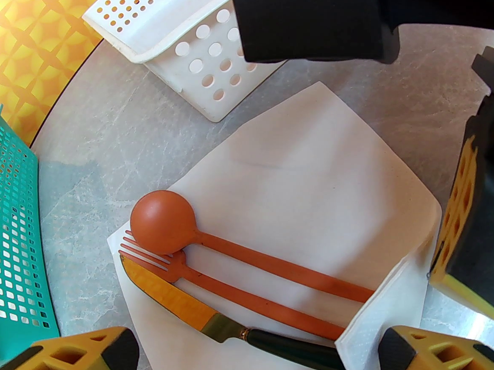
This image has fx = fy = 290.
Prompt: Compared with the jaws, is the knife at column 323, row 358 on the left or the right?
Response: right

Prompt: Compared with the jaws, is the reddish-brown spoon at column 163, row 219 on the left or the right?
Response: left

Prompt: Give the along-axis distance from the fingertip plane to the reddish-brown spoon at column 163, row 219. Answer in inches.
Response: about 3.3 inches

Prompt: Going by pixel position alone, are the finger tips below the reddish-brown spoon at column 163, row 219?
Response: yes

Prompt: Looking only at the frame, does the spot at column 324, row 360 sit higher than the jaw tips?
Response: no

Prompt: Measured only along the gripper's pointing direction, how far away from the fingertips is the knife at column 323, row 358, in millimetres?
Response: about 8 millimetres

